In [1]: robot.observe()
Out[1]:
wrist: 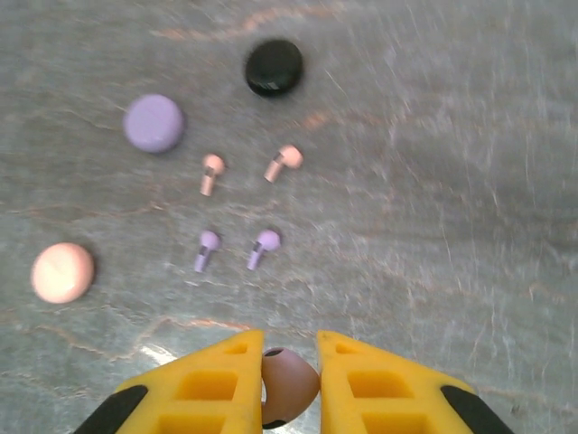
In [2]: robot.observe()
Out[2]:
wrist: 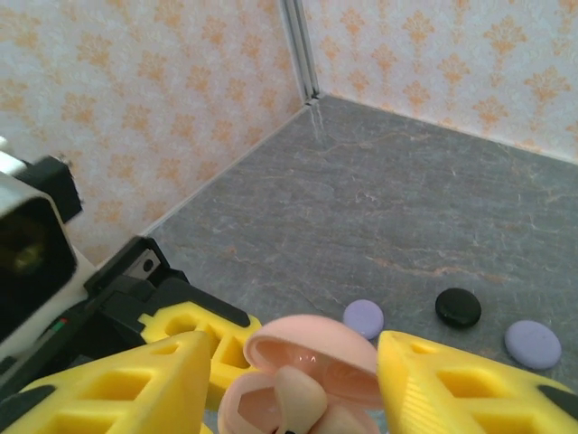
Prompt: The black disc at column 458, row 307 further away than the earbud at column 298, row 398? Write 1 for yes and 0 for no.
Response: 1

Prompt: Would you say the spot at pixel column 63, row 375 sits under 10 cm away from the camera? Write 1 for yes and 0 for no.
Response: 1

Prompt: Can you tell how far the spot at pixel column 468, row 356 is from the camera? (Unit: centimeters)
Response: 7.4

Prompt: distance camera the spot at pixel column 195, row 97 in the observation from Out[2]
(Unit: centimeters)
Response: 70.4

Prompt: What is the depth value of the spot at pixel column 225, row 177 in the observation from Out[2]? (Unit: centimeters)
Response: 71.5

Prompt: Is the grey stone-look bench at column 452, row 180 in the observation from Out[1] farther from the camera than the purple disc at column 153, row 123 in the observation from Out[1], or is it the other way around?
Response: purple disc

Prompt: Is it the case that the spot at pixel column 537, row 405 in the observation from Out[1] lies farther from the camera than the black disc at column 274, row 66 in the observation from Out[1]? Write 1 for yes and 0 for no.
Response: 0

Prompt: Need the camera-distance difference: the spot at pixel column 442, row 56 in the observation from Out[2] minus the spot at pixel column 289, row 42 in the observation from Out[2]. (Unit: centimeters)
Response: -20.2

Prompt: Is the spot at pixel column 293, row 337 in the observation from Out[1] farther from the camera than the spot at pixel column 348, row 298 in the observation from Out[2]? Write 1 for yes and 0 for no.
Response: 0

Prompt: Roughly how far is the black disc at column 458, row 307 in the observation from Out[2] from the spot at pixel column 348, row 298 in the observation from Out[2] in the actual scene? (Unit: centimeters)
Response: 13.4

